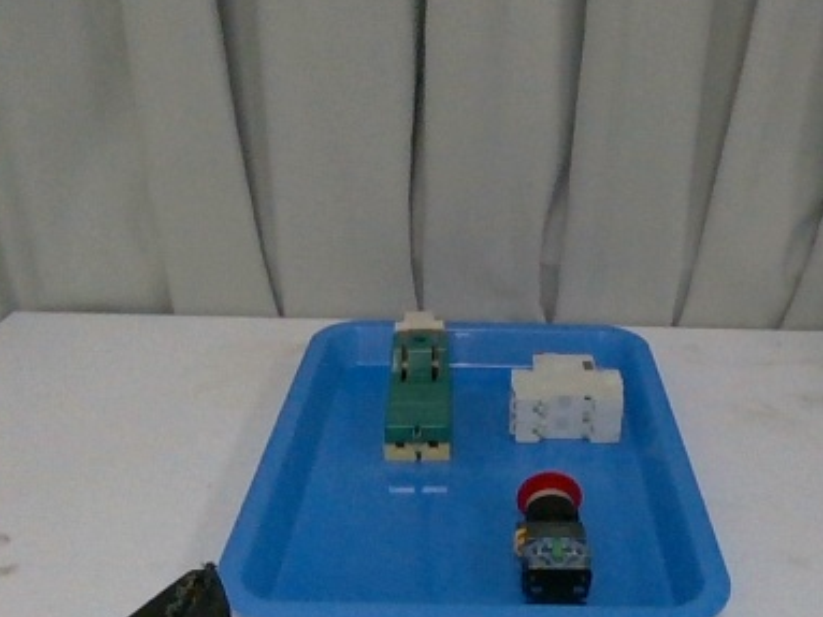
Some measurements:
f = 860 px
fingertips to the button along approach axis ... 28.7 cm
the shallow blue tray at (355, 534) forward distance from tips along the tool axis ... 32.4 cm
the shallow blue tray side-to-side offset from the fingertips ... Left 8.4 cm
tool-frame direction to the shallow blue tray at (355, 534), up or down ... Down
